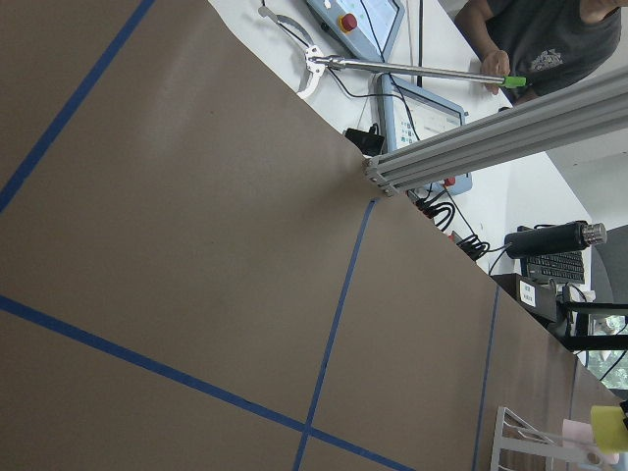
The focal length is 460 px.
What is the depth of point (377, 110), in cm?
91.9
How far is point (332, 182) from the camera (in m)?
0.654
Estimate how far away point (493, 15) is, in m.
1.420
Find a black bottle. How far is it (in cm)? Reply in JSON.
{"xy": [574, 235], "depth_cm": 108.6}
